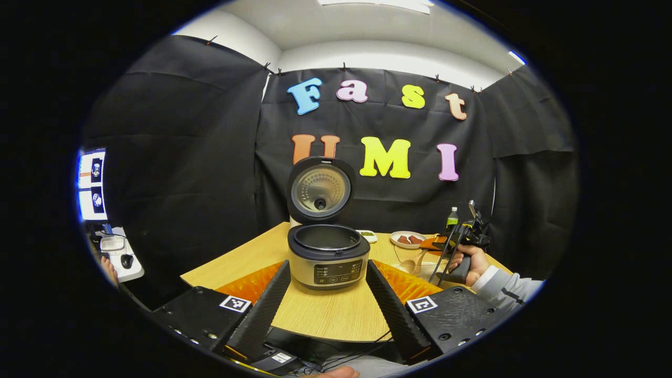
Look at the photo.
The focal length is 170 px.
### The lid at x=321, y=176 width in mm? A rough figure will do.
196

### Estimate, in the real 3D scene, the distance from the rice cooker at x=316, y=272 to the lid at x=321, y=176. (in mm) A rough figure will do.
305

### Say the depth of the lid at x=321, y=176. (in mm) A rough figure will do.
499

